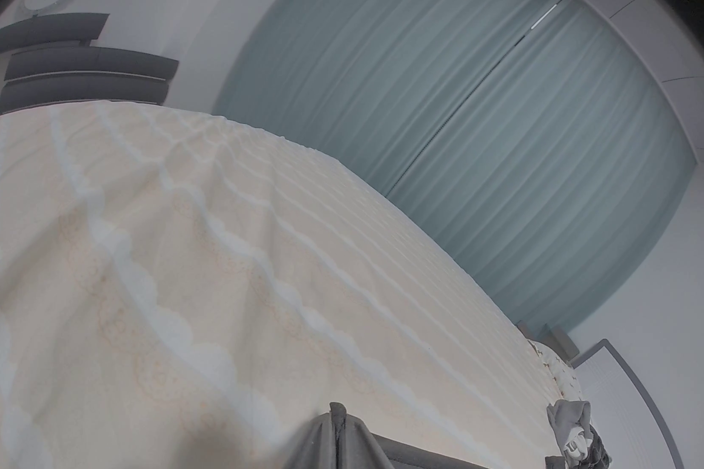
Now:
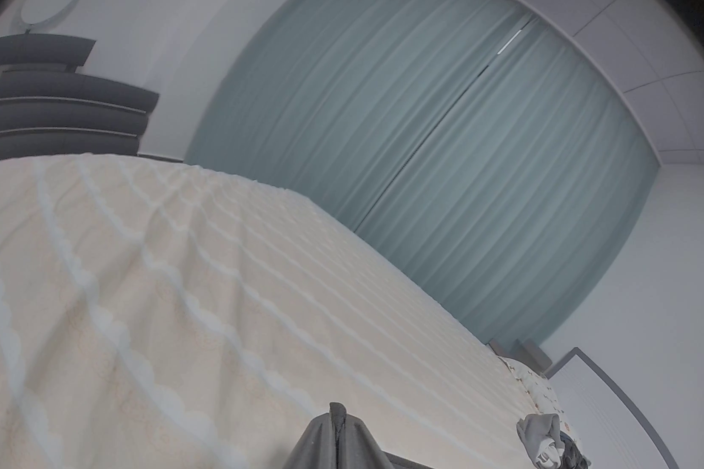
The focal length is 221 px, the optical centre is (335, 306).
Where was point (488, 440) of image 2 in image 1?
[526, 419]
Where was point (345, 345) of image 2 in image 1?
[389, 294]
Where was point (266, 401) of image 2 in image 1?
[303, 341]
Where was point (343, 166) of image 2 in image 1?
[374, 130]
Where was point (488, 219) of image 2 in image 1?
[525, 193]
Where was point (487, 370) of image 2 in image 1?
[519, 349]
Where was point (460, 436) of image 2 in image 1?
[504, 409]
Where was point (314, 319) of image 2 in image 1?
[355, 263]
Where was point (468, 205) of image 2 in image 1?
[505, 177]
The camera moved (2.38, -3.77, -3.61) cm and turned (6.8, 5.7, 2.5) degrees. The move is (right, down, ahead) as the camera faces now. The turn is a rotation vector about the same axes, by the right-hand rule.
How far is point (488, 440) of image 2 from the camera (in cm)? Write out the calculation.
In image 1: (526, 419)
Lens distortion: too large to triangulate
Depth by eye ≈ 32.6 cm
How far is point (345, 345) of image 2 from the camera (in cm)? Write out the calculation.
In image 1: (389, 294)
Lens distortion: small
Without the rotation = (389, 294) rotated by (-6.8, -5.7, -2.5) degrees = (366, 318)
Disparity in y = 318 - 345 = -27 px
Pixels from centre = 318 - 306 = 12 px
Depth = (focal length · move down - pixels from centre · move ahead) / disparity = (221 · (-3.77) - 12 · (-3.61)) / (-27) = (-833.17 - (-43.32)) / (-27) = -789.85 / (-27) = 29.3 cm
